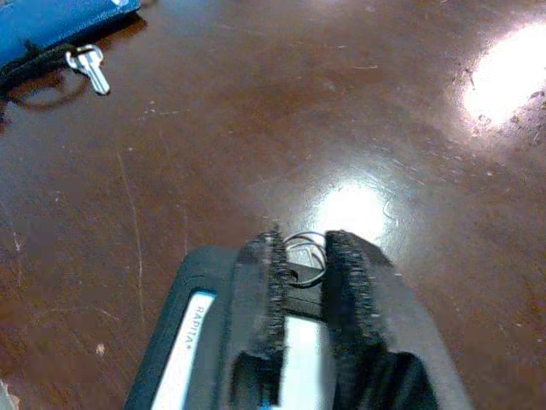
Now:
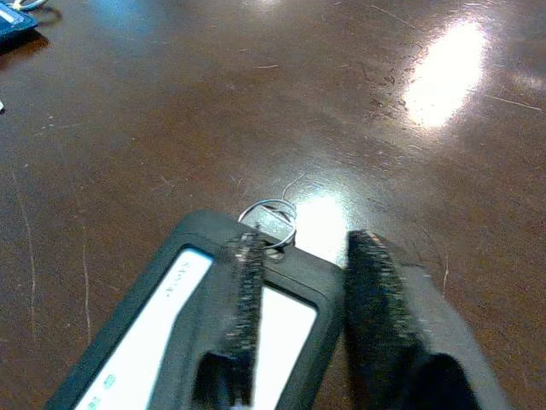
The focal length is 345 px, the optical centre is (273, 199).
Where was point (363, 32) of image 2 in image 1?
[472, 36]
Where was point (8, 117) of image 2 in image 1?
[114, 99]
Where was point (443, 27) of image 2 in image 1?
out of view
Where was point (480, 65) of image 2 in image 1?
out of view
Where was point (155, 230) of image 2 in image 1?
[254, 229]
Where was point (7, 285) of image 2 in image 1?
[117, 265]
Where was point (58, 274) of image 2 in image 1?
[162, 261]
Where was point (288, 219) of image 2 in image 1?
moved
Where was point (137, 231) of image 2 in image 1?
[237, 229]
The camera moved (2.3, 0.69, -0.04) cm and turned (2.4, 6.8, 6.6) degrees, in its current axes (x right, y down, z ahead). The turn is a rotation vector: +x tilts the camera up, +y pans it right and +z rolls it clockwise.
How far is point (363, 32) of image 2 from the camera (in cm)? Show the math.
Match in image 1: (472, 36)
Lens distortion: small
With the camera's turn undone = (472, 36) rotated by (-2.4, -6.8, -6.6) degrees = (400, 44)
Disparity in x = 400 - 363 = 37 px
Pixels from centre = 400 - 273 = 127 px
Depth = (focal length · move right - pixels from centre · move ahead) / disparity = (345 · 2.3 - 127 · (-0.04)) / 37 = (793.5 - (-5.08)) / 37 = 798.58 / 37 = 21.6 cm
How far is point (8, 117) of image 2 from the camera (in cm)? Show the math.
Match in image 1: (114, 99)
Lens distortion: small
With the camera's turn undone = (114, 99) rotated by (-2.4, -6.8, -6.6) degrees = (53, 131)
Disparity in x = 53 - 8 = 45 px
Pixels from centre = 53 - 273 = -220 px
Depth = (focal length · move right - pixels from centre · move ahead) / disparity = (345 · 2.3 - (-220) · (-0.04)) / 45 = (793.5 - 8.8) / 45 = 784.7 / 45 = 17.4 cm
